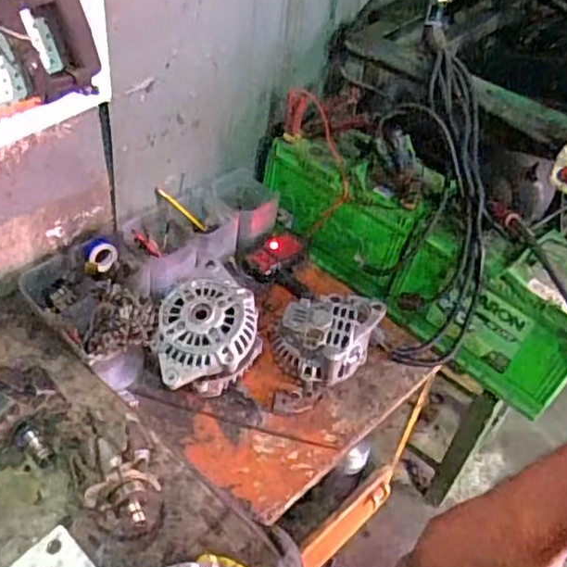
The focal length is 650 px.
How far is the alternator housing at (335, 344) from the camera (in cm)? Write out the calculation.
Endpoints: (271, 338), (373, 338)
Physical size ≈ 15.3 cm
Size in the image = 373 - 271 = 102 px
Distance from the camera = focal length · physical size / size in the image = 650 · 15.3 / 102 = 97.5 cm
